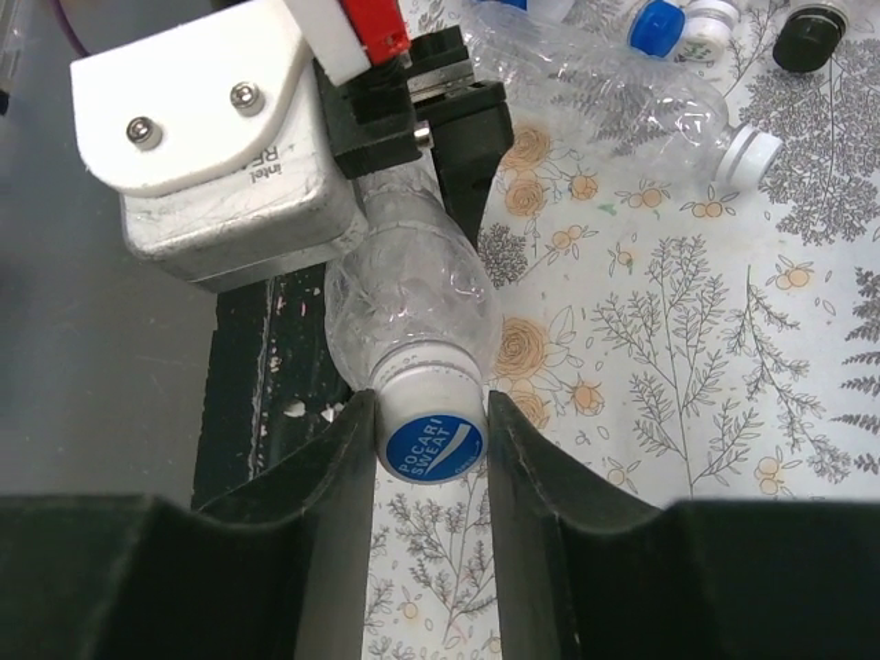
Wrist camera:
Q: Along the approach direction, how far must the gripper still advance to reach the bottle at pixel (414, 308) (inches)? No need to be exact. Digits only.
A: 1
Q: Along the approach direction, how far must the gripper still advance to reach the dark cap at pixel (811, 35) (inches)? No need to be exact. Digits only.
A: 9
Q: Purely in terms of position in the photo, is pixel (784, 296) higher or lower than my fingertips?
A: higher
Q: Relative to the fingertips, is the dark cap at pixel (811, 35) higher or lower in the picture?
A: higher
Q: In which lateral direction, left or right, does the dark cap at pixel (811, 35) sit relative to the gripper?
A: right
